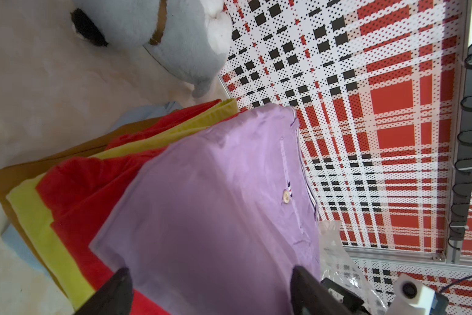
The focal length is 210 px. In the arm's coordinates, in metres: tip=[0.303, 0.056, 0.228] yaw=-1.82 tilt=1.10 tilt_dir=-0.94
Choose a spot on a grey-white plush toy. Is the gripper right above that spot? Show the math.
Grey-white plush toy: pixel (167, 15)
Spot straight below the gripper: (54, 249)
Offset right in the picture ≈ 0.058 m
Offset up in the picture ≈ 0.292 m
Picture right, in the arm's axes = (cos(yaw), sin(yaw)) = (cos(-1.82), sin(-1.82)) = (-0.247, -0.969)
Picture up, in the arm's axes = (-sin(yaw), cos(yaw)) = (0.969, -0.247)
Move = offset right · picture right + offset up · picture up = 0.058 · (-0.247, -0.969) + 0.292 · (0.969, -0.247) = (0.269, -0.128) m
Target = tip + move = (0.303, 0.056) + (0.269, -0.128) = (0.572, -0.072) m
Length of the move = √(0.269² + (-0.128)²) = 0.298 m
Lined up (within 0.02 m)? 0.298 ≥ 0.02, so no
